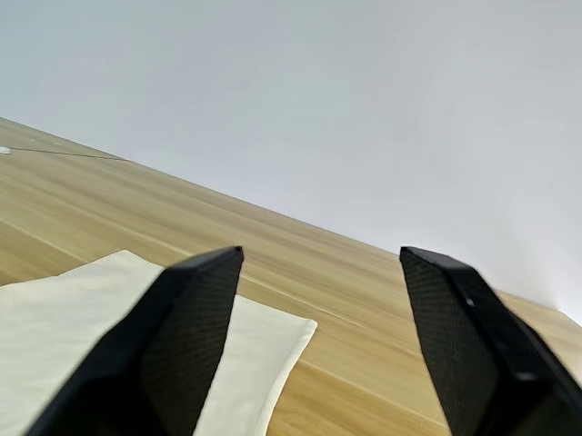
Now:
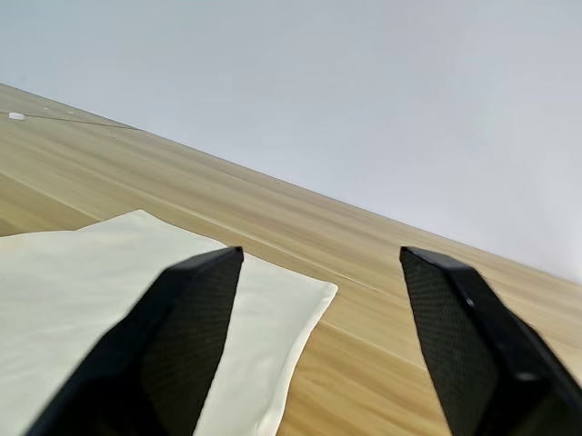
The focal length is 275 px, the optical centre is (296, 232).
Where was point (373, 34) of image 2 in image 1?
[349, 79]
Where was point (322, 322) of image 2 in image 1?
[301, 361]
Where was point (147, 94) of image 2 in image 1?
[135, 128]
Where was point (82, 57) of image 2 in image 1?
[70, 91]
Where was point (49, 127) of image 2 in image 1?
[36, 161]
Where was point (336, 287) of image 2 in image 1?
[315, 324]
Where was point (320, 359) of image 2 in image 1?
[298, 400]
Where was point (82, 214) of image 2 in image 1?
[68, 257]
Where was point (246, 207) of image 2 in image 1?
[231, 240]
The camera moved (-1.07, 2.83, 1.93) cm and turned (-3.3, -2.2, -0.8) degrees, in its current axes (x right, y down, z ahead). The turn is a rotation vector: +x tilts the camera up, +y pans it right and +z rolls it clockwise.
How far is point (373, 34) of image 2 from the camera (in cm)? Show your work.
Match in image 1: (349, 79)
Lens distortion: small
Corrected for the turn = (349, 79) rotated by (3.3, 2.2, 0.8) degrees = (364, 57)
Parallax in y = 57 − 34 = 23 px
Pixels from centre = 57 − 232 = -175 px
Depth = (focal length × move down − pixels from centre × move ahead) / parallax = (275 × 2.83 − (-175) × 1.93) / 23 = (778.25 − (-337.75)) / 23 = 1116 / 23 = 48.5 cm
